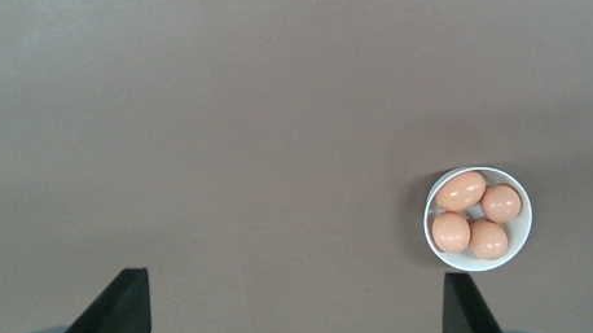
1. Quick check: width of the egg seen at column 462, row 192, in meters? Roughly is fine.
0.04
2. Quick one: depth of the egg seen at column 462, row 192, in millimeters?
544
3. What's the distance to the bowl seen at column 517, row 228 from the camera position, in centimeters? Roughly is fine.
55
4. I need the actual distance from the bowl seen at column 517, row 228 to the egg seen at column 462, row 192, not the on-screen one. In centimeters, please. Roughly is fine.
8
